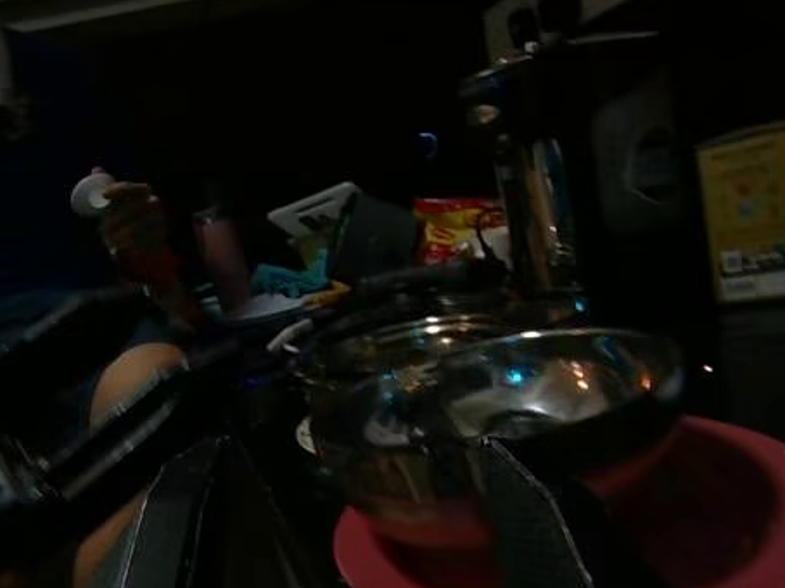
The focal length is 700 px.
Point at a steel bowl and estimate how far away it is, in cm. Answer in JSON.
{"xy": [593, 395], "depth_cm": 31.8}
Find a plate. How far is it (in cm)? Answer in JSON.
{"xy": [739, 519], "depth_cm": 27.0}
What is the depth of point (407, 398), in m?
0.367
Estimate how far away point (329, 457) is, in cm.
29.9
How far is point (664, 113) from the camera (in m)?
0.596
